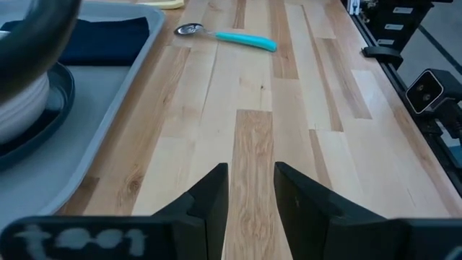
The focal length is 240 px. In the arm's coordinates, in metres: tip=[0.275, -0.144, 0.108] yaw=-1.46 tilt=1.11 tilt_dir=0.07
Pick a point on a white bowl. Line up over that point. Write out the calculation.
White bowl: pixel (22, 110)
Spot straight below the gripper: (233, 253)
Offset right in the image ≈ -0.203 m
Offset up in the image ≈ 0.102 m
Image right, in the arm's axes = (cos(yaw), sin(yaw)) = (cos(-1.46), sin(-1.46)) = (0.111, -0.994)
Image up, in the arm's axes = (-sin(yaw), cos(yaw)) = (0.994, 0.111)
Move = offset right × image right + offset up × image up = -0.203 × (0.111, -0.994) + 0.102 × (0.994, 0.111) = (0.079, 0.213) m
Goal = tip + move = (0.275, -0.144) + (0.079, 0.213) = (0.354, 0.069) m
Length of the move = √(0.079² + 0.213²) = 0.227 m
Already lined up (within 0.02 m)? 0.227 ≥ 0.02, so no
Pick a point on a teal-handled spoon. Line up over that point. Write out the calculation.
Teal-handled spoon: pixel (254, 40)
Spot straight below the gripper: (233, 253)
Offset right in the image ≈ 0.033 m
Offset up in the image ≈ 0.330 m
Image right, in the arm's axes = (cos(yaw), sin(yaw)) = (cos(-1.46), sin(-1.46)) = (0.111, -0.994)
Image up, in the arm's axes = (-sin(yaw), cos(yaw)) = (0.994, 0.111)
Move = offset right × image right + offset up × image up = 0.033 × (0.111, -0.994) + 0.330 × (0.994, 0.111) = (0.332, 0.004) m
Goal = tip + move = (0.275, -0.144) + (0.332, 0.004) = (0.607, -0.140) m
Length of the move = √(0.332² + 0.004²) = 0.332 m
Already lined up (within 0.02 m)? 0.332 ≥ 0.02, so no
